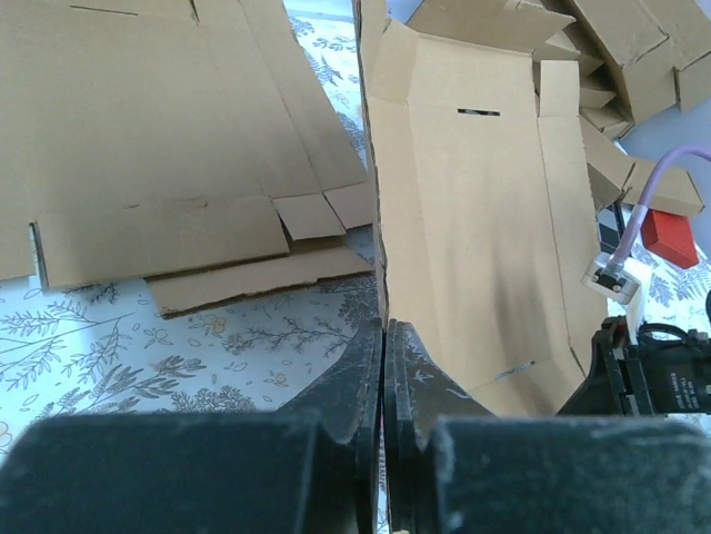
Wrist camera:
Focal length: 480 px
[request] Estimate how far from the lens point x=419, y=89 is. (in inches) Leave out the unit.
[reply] 14.1
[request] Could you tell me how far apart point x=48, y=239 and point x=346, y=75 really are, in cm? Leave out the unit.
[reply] 40.2
